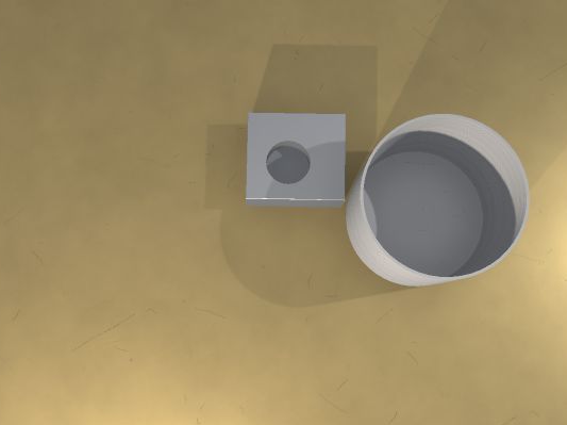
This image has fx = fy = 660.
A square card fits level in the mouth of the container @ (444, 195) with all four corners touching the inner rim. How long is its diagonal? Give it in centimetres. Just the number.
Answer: 13
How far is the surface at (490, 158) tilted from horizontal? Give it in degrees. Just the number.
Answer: 90
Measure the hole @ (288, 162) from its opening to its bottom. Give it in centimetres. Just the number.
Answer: 2
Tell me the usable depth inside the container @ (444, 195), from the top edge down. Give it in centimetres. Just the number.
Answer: 11
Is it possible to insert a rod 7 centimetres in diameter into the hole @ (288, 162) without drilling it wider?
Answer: No
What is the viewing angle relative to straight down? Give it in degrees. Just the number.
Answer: 10
